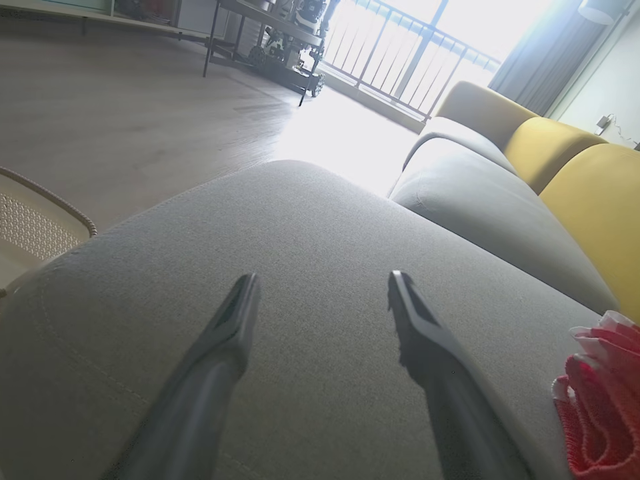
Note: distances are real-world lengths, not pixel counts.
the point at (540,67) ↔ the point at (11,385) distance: 10.8 feet
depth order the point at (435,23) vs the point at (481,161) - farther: The point at (435,23)
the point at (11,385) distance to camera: 0.7 feet
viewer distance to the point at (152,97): 4.5 feet
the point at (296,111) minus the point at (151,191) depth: 3.5 feet
